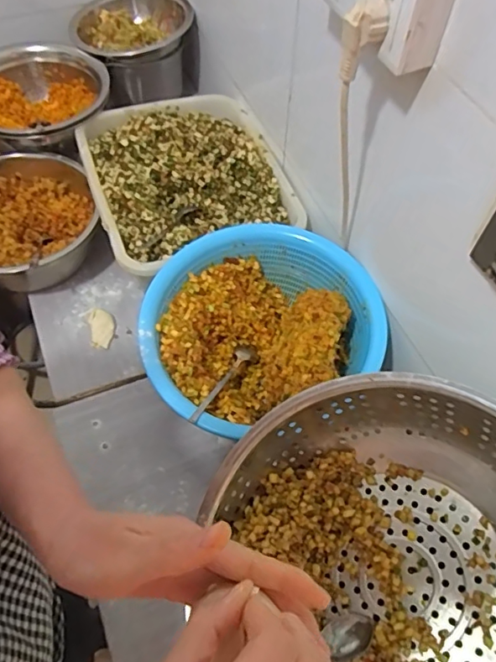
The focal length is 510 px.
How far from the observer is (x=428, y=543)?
55.0 cm

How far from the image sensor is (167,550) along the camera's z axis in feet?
0.837

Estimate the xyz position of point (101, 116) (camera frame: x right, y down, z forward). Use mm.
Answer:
(-269, -393, 959)

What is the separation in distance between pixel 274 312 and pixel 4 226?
500mm

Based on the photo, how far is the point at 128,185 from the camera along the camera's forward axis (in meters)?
0.824

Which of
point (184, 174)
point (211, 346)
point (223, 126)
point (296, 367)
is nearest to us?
point (296, 367)

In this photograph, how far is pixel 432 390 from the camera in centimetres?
51.2

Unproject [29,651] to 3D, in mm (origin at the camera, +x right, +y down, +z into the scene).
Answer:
(-164, 241, 378)

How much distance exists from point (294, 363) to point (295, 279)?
7.97 inches

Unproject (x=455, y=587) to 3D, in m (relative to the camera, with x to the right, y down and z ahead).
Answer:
(0.220, 0.273, 0.524)

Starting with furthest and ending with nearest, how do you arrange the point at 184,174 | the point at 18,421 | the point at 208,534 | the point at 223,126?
the point at 223,126
the point at 184,174
the point at 18,421
the point at 208,534

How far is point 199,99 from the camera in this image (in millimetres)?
987

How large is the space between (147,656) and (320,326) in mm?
447

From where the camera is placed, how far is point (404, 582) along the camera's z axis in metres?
0.542

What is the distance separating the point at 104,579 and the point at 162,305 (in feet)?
1.599

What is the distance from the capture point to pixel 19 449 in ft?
1.176

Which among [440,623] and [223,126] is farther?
[223,126]

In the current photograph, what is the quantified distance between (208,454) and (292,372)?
7.57 inches

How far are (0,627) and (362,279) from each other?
0.556 metres

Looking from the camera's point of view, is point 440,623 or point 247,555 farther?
point 440,623

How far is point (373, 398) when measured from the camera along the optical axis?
22.62 inches

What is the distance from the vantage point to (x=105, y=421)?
754 mm

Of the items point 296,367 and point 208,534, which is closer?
point 208,534
